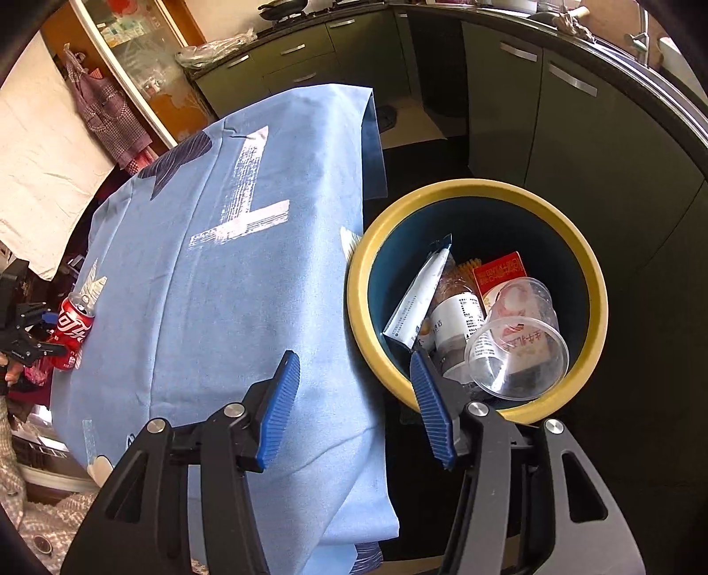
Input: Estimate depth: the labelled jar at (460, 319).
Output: 22.3 cm
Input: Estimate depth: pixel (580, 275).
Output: 18.2 cm
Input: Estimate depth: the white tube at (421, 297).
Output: 25.2 cm
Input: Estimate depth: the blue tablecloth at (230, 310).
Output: 18.8 cm
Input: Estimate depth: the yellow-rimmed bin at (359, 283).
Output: 21.7 cm
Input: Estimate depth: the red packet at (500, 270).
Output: 23.2 cm
